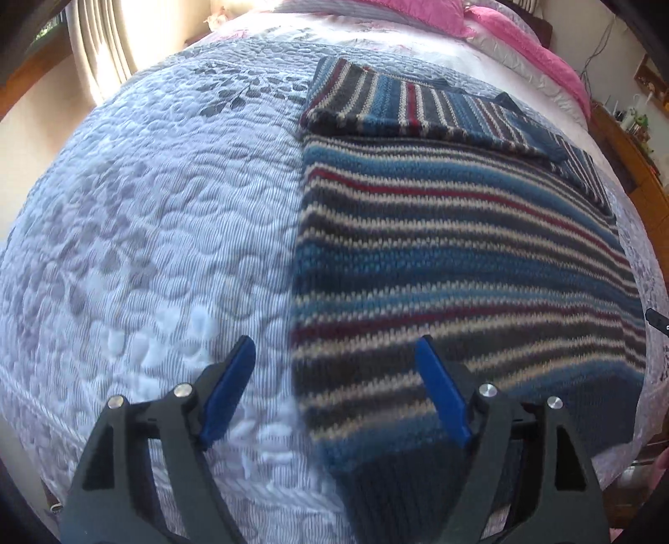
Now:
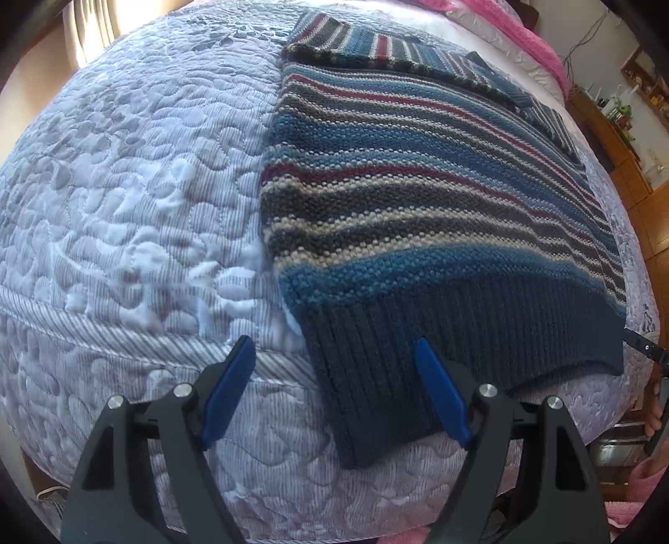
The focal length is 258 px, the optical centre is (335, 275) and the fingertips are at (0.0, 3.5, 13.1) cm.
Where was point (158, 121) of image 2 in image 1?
[168, 233]
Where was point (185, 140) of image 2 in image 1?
[201, 277]
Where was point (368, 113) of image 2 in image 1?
[404, 222]
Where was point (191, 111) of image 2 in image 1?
[203, 226]
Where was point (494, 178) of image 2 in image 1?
[531, 287]
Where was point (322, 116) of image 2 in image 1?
[352, 236]
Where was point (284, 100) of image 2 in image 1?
[309, 217]
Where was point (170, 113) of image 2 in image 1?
[180, 224]
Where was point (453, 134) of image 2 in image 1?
[494, 237]
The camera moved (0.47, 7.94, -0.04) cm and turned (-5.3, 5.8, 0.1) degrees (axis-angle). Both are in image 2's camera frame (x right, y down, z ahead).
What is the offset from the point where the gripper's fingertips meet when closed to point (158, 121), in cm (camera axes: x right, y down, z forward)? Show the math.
Match in image 1: (168, 233)
Lens distortion: too large to triangulate
Depth by eye: about 13.7 cm
Right of the camera: about -13.8 cm
Down from the camera: about -12.0 cm
Offset = (right, down, depth) - fingertips = (-13.8, -12.0, 13.7) - (0.0, 3.5, 13.1) = (-13.8, -15.5, 0.6) cm
Is that point where the fingertips would close? no
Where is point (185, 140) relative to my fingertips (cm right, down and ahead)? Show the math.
Match in image 1: (201, 277)
Lens distortion: too large to triangulate
Depth by eye: about 13.7 cm
Right of the camera: about -10.4 cm
Down from the camera: about -9.3 cm
Offset = (right, down, depth) - fingertips = (-10.4, -9.3, 13.7) - (0.0, 3.5, 13.1) = (-10.4, -12.8, 0.6) cm
Is that point where the fingertips would close? no
